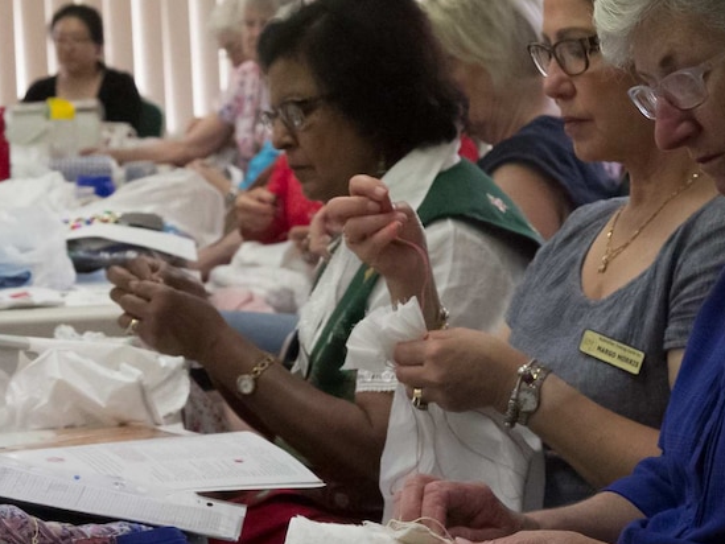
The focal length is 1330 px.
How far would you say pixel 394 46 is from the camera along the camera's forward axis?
7.33 feet

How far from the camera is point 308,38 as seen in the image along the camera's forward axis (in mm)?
2247

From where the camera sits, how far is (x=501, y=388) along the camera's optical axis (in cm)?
170

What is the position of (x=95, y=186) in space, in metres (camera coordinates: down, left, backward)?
(-0.27, 0.84, -4.19)

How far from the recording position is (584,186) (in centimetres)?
275

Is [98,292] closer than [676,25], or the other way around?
[676,25]

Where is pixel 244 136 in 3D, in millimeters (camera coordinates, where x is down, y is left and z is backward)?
(-579, 502, -5677)

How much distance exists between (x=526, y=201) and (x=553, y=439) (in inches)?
43.9

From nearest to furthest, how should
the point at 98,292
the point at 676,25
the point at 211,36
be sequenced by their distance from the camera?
the point at 676,25, the point at 98,292, the point at 211,36

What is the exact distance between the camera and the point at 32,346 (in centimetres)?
188

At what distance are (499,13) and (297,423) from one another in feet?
3.92

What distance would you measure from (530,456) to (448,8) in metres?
1.31

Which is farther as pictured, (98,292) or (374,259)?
(98,292)

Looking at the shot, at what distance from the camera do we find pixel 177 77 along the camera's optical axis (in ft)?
25.1

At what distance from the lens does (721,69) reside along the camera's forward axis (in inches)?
47.8

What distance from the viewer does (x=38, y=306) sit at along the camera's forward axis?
251 cm

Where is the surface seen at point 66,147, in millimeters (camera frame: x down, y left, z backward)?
(-449, 1062, -4783)

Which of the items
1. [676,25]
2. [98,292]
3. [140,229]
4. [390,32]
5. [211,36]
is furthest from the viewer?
[211,36]

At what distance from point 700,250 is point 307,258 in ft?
6.50

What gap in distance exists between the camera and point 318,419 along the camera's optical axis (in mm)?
1932

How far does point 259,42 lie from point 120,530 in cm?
129

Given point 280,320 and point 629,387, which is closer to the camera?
point 629,387

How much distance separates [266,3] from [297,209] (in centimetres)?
205
